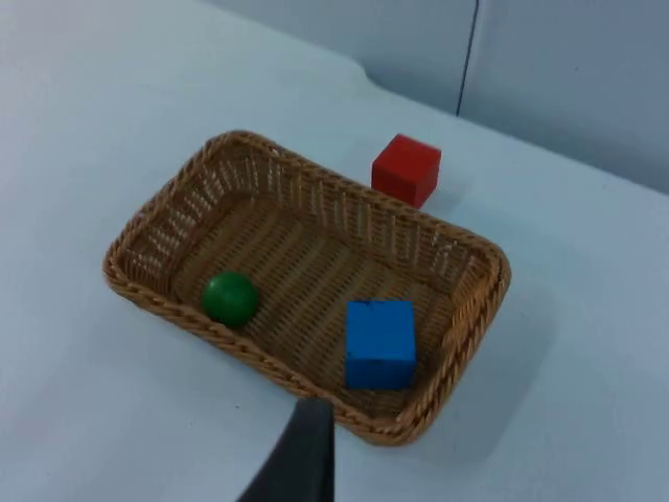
the blue cube real width:
5.0 centimeters
real distance the blue cube at pixel x=381, y=343 to the basket at pixel x=157, y=300:
17.4 centimeters
the basket depth estimate:
48.8 centimeters
